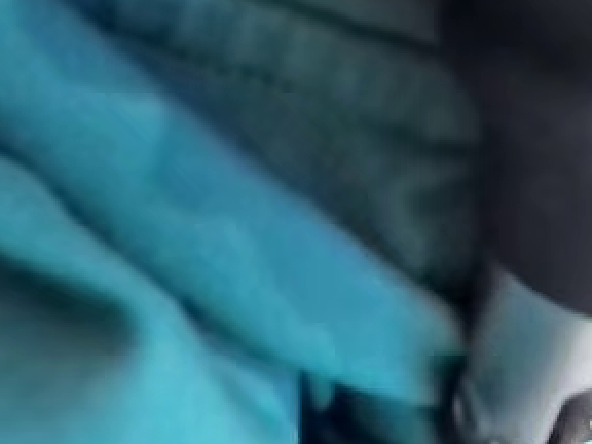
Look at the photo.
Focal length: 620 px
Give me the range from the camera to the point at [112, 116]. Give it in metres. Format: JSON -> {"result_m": 0.068}
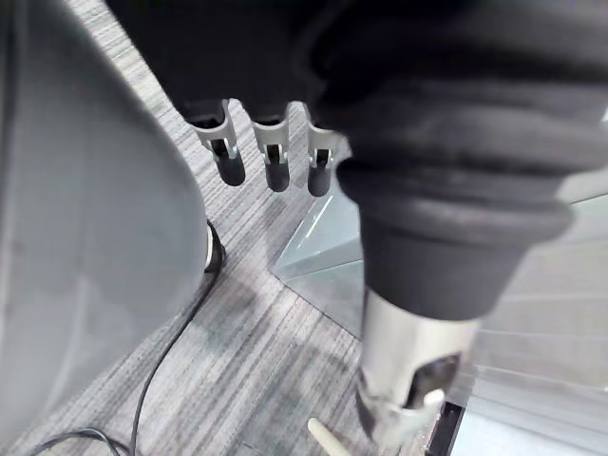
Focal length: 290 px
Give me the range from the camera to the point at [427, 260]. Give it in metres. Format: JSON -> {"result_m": 0.066}
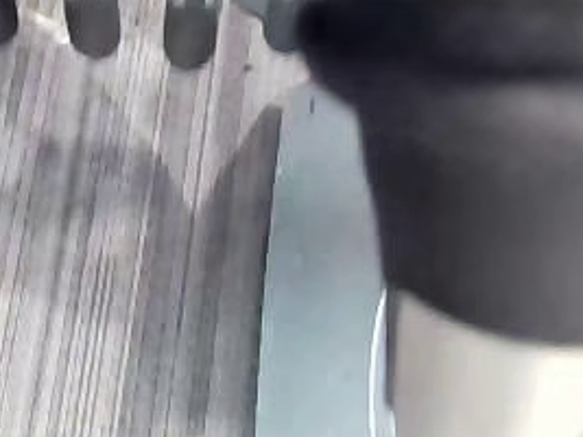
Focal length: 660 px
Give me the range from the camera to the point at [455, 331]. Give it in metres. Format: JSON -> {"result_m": 0.098}
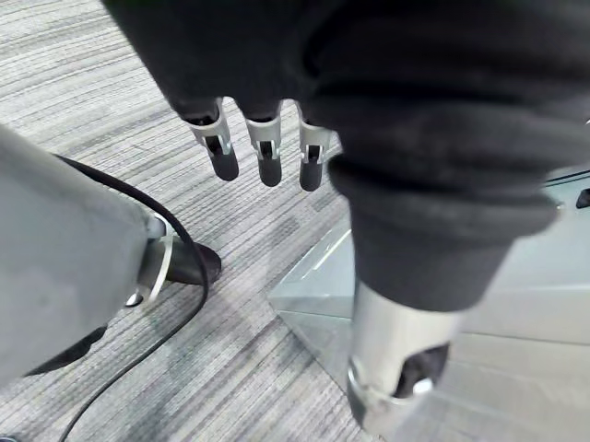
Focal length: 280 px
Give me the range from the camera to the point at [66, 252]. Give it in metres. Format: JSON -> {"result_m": 0.122}
